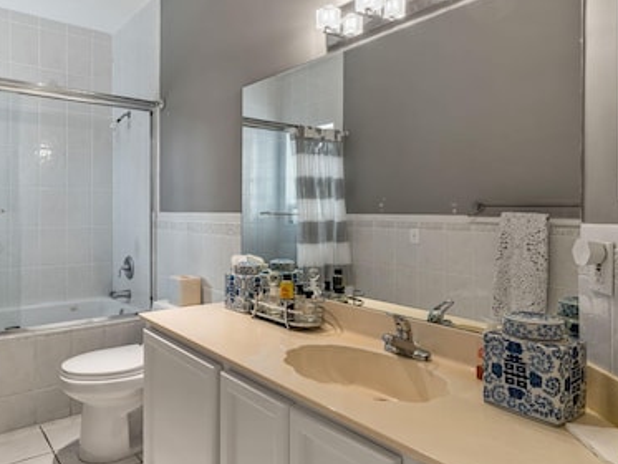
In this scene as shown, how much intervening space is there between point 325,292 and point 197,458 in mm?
739

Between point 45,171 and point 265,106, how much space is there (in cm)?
204

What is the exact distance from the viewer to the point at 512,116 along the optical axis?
49.9 inches

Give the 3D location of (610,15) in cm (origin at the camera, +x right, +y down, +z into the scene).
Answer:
(63, -47, 104)

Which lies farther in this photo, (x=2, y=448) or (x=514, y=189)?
(x=2, y=448)

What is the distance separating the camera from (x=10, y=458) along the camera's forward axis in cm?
191

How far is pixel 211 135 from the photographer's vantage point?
229 centimetres

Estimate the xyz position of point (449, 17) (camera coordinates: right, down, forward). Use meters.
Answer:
(0.41, -0.66, 1.36)

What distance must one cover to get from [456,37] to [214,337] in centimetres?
122

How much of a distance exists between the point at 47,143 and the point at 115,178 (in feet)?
1.89

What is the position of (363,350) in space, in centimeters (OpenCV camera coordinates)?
(15, 37, 143)

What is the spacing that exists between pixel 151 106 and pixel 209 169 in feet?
2.59

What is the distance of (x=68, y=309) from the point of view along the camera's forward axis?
3.04 meters

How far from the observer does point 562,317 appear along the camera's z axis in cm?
118

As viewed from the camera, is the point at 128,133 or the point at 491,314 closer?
the point at 491,314

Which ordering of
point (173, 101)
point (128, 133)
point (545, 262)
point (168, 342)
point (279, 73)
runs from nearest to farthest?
point (545, 262) < point (168, 342) < point (279, 73) < point (173, 101) < point (128, 133)

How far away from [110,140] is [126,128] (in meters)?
0.28

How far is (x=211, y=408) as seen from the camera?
4.38 ft

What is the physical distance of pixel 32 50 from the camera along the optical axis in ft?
9.20

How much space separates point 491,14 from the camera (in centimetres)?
129

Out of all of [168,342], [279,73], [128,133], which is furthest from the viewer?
[128,133]

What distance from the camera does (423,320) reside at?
145 centimetres

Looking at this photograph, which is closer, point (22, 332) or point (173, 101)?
point (22, 332)
